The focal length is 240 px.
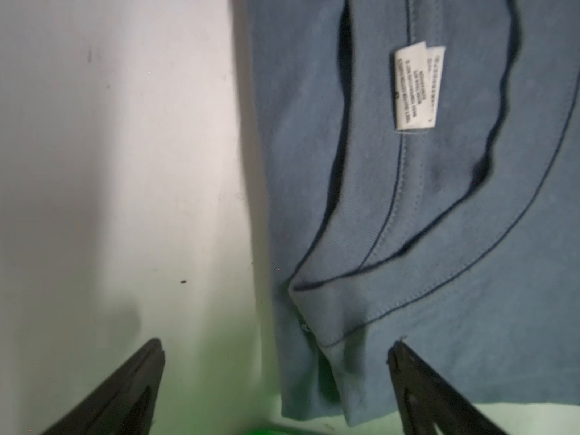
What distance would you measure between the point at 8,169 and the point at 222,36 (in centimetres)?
11.2

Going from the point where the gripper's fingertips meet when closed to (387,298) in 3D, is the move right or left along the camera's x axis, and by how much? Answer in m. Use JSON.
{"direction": "right", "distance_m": 0.047}

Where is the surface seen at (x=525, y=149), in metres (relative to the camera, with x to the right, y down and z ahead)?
(0.096, -0.026, 0.104)

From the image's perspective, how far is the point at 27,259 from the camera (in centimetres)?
11.4

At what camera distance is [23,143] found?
0.102 m

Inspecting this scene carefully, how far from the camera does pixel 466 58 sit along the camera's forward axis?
0.098 meters

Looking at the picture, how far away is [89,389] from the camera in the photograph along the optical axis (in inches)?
5.16

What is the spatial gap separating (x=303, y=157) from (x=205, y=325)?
0.094 metres

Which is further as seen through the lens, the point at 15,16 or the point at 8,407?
the point at 8,407

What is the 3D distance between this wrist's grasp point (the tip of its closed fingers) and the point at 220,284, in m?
0.043

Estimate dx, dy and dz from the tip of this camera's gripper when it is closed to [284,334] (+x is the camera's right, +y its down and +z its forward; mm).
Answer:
(1, 5, 24)

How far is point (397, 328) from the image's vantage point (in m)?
0.115

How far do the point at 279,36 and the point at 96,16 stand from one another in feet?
0.243

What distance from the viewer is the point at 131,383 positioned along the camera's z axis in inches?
2.81

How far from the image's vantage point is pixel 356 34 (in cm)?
9.4

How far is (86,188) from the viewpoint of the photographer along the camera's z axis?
0.107m

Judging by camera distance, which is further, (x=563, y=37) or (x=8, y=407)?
(x=8, y=407)

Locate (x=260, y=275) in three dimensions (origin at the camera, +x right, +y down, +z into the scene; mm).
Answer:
(-15, 27, 120)

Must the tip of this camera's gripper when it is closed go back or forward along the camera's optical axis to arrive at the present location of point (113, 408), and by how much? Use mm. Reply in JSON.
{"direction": "back", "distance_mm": 32}

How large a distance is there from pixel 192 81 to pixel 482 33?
116mm

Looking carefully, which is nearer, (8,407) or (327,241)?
(327,241)

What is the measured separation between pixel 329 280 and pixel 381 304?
0.025 meters

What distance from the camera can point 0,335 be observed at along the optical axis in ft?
0.400

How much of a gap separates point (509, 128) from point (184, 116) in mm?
134

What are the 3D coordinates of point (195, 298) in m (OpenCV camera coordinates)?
(-0.048, 0.038, 0.122)
